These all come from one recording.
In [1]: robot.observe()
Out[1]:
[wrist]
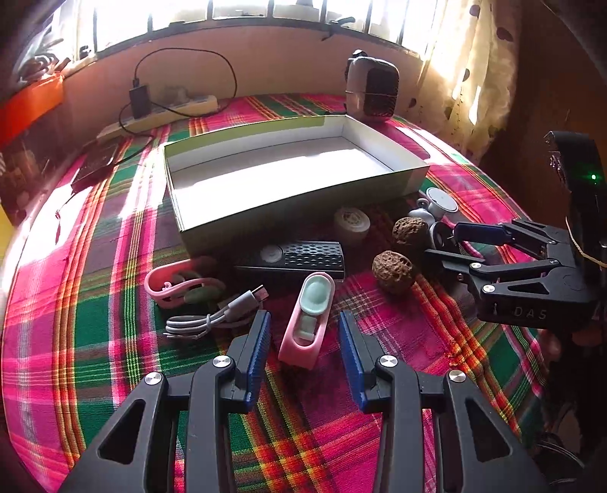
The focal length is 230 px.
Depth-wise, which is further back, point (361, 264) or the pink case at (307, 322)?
point (361, 264)
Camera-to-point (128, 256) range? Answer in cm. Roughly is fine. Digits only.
15
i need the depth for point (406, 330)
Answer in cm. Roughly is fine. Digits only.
13
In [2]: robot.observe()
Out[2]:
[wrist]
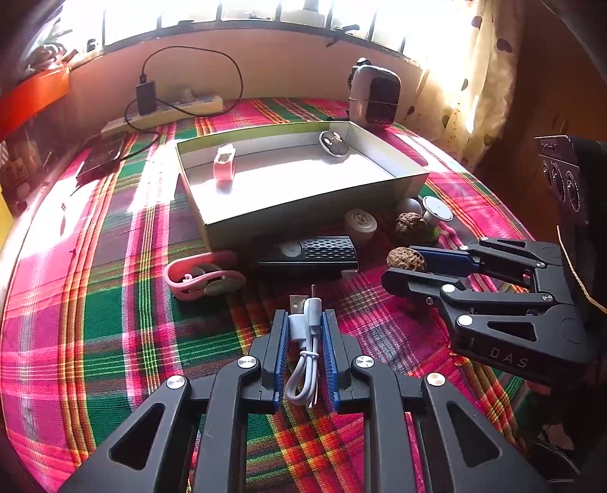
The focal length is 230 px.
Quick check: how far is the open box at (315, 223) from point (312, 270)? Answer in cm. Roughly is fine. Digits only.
5
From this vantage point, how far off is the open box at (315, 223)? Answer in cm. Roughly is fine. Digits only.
18
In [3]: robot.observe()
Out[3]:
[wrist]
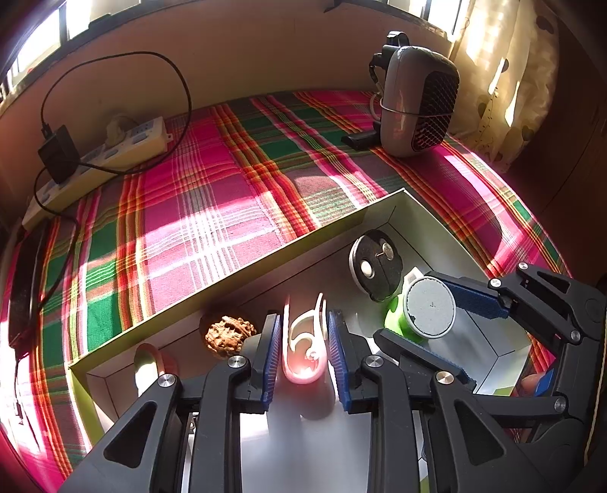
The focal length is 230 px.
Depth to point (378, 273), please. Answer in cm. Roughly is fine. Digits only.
13
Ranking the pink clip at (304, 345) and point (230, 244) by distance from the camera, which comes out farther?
point (230, 244)
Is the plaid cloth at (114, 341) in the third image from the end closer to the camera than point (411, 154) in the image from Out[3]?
Yes.
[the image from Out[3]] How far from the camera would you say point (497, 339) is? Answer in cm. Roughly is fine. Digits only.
12
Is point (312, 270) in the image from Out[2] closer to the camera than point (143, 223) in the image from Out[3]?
Yes.
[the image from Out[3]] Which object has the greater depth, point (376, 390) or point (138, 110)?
point (138, 110)
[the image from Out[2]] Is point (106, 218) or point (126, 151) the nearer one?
point (106, 218)
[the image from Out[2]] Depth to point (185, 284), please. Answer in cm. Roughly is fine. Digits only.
12
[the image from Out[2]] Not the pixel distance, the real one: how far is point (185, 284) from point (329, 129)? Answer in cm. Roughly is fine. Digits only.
28
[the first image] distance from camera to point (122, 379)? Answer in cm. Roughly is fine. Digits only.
9
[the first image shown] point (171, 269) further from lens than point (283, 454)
Yes.
